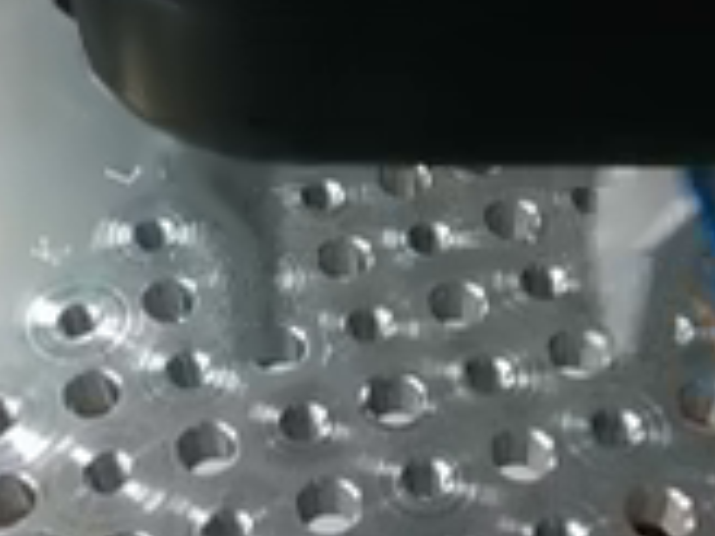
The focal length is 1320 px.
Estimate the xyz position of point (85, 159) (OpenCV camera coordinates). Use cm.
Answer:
(-4.7, -1.9, 22.6)

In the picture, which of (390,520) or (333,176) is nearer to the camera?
(390,520)

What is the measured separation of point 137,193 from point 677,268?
88mm

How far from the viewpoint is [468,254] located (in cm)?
21.0

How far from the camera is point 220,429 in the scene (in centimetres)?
19.1

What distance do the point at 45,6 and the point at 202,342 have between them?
0.286 ft

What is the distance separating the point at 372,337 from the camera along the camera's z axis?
20.1 cm

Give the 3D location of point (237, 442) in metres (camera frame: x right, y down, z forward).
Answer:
(-0.017, 0.025, 0.189)

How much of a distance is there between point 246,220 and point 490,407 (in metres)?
0.053

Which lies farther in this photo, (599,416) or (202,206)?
(202,206)

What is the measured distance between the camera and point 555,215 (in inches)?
8.45

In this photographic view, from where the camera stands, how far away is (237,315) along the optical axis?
204 mm

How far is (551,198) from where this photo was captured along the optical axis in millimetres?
217

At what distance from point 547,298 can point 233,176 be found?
0.057 m

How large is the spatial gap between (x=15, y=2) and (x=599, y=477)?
0.145 m

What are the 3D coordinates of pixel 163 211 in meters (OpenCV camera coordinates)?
(-0.032, -0.009, 0.218)

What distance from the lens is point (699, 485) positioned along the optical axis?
0.599 ft

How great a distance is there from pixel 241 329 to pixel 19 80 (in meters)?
0.071

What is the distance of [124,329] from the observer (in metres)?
0.203

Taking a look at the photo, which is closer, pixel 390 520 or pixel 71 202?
pixel 390 520

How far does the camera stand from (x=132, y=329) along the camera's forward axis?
20.3 cm
